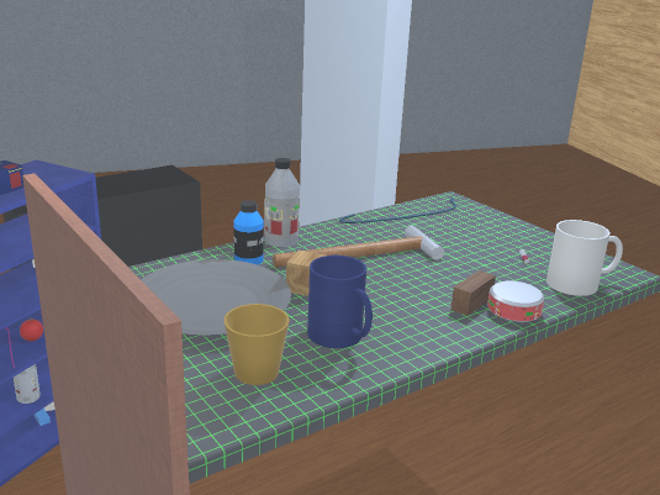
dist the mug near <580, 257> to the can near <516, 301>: 0.16 m
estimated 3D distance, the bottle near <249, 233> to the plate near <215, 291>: 0.14 m
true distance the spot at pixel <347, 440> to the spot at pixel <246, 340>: 1.40 m
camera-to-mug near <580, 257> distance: 1.23 m
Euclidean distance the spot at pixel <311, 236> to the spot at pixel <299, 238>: 0.03 m
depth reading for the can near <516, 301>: 1.15 m
